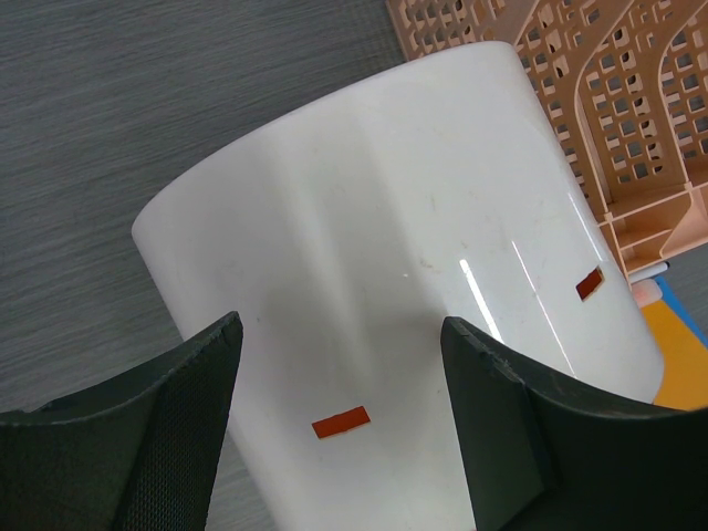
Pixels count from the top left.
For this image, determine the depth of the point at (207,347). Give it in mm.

approximately 112 mm

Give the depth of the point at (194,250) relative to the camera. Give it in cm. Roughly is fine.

approximately 16 cm

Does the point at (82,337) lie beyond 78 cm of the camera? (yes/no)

no

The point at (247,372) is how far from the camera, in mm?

approximately 159 mm

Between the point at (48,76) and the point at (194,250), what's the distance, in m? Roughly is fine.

approximately 0.32 m

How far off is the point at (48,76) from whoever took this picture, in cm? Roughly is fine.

approximately 36 cm

